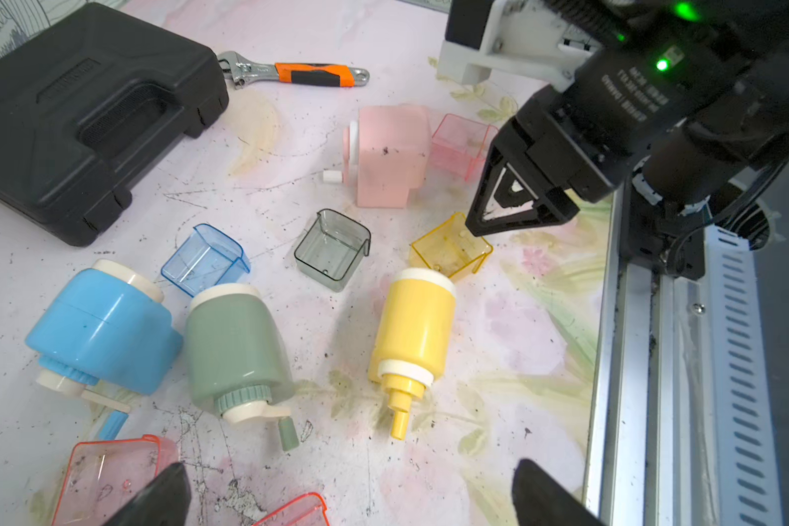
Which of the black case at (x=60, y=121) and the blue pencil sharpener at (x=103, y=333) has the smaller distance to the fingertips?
That would be the blue pencil sharpener.

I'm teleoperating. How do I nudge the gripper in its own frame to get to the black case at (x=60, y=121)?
You'd move 10.3 inches to the left, 3.1 inches up and 10.7 inches forward.

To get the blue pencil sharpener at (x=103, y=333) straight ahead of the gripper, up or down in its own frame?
Move the gripper down.

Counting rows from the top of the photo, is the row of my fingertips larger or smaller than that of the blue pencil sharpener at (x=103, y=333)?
The row number is larger for the fingertips.

